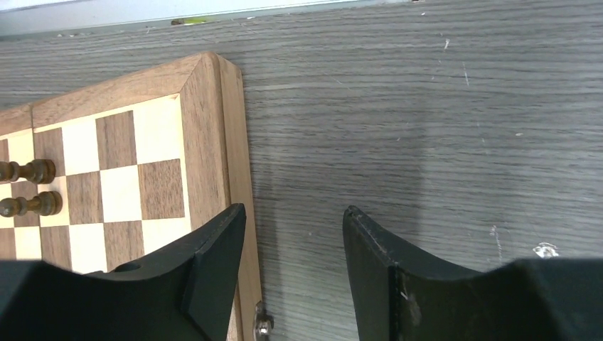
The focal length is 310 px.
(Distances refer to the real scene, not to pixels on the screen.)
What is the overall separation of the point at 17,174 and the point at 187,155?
102mm

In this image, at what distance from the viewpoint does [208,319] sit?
0.089m

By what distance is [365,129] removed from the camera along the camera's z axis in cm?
14.5

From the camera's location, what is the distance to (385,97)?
14.2cm

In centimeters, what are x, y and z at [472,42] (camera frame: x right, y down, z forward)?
(7.4, -5.6, 12.9)

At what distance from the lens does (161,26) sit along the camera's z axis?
188mm

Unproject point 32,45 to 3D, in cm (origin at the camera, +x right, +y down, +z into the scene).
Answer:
(-20.3, -9.9, 23.3)

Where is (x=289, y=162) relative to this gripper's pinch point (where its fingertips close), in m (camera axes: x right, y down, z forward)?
(-0.002, -0.024, 0.010)

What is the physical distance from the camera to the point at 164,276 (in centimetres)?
6.3

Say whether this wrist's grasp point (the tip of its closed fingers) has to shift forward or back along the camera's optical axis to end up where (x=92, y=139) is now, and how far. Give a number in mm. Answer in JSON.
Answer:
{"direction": "forward", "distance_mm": 25}

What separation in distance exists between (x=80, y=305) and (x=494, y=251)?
5.56 inches

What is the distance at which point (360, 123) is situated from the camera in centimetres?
14.6

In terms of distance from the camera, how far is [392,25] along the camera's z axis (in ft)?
0.461

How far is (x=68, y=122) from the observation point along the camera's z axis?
0.595ft

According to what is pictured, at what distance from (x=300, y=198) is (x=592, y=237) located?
0.390 feet

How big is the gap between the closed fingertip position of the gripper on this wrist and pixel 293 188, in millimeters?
14

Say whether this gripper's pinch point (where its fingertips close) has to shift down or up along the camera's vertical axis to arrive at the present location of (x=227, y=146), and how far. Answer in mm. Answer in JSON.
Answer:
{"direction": "up", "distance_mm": 31}

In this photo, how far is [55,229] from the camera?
0.185m

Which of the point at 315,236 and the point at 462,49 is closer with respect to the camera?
the point at 462,49

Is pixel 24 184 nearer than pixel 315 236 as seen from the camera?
No

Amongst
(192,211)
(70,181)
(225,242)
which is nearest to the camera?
(225,242)

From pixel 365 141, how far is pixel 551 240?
0.084m

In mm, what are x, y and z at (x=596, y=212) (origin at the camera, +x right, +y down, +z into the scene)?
(113, 14, 115)

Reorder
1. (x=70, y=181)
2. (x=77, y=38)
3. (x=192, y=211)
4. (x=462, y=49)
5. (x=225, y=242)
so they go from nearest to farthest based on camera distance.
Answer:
(x=225, y=242), (x=462, y=49), (x=192, y=211), (x=70, y=181), (x=77, y=38)

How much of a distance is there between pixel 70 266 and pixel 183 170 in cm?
10.1

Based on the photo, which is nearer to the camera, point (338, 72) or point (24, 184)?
point (338, 72)

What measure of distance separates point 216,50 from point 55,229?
0.145 meters
